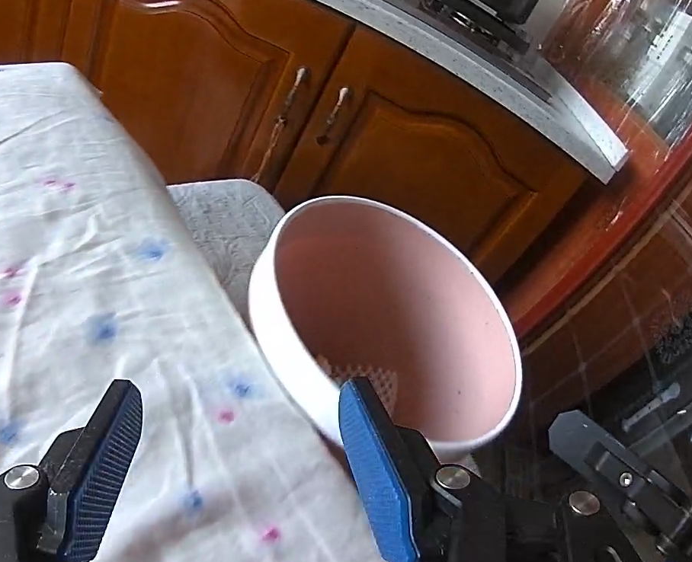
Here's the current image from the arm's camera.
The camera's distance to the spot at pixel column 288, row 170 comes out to 762 mm.
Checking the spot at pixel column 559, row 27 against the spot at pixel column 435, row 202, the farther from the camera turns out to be the spot at pixel column 559, row 27.
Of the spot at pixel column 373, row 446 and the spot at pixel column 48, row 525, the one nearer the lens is the spot at pixel column 48, row 525.
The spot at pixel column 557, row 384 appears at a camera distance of 657 mm.
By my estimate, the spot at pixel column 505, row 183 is 723 mm from the camera.
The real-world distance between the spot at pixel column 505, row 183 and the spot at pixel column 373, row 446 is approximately 703 mm.
